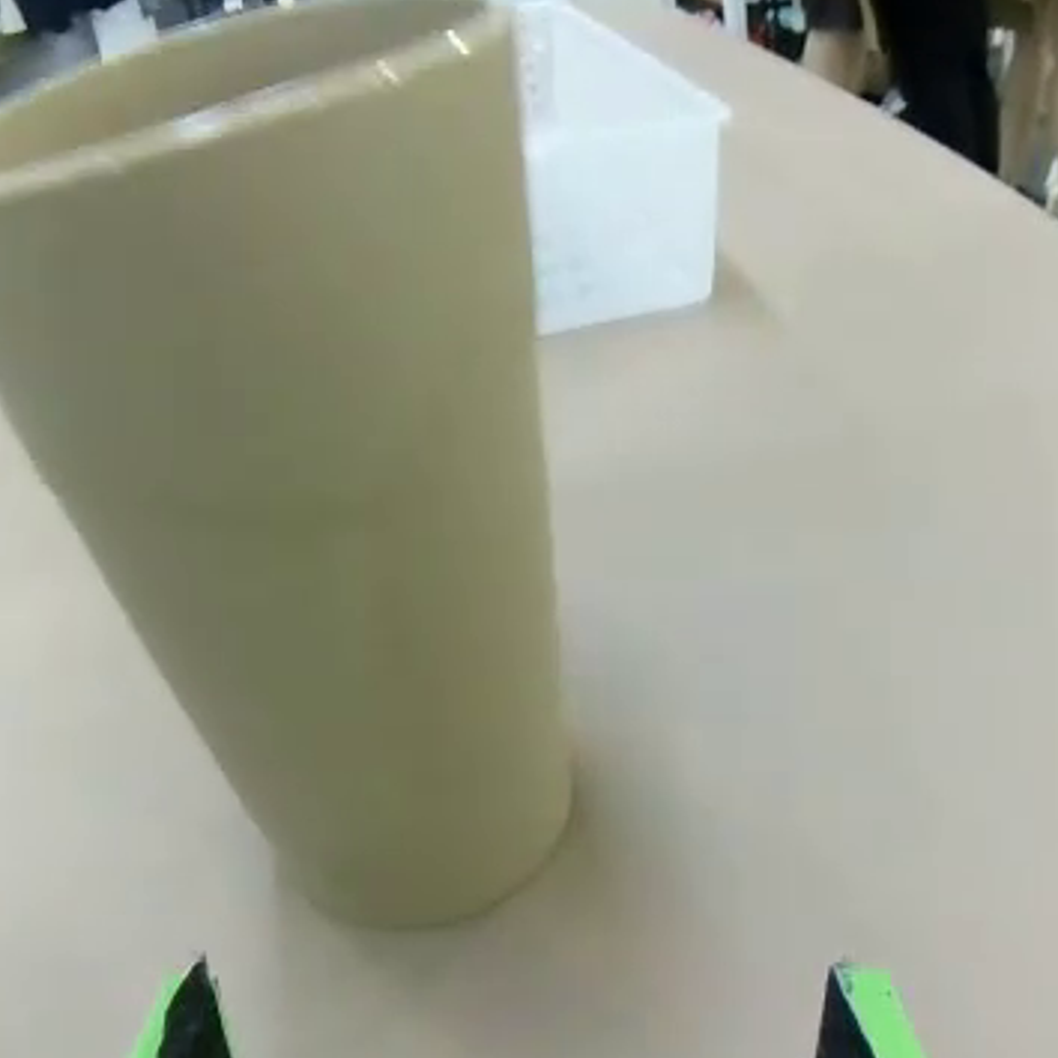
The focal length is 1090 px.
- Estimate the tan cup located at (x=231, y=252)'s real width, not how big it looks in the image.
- ~6.9 cm
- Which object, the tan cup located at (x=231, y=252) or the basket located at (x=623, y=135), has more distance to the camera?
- the basket
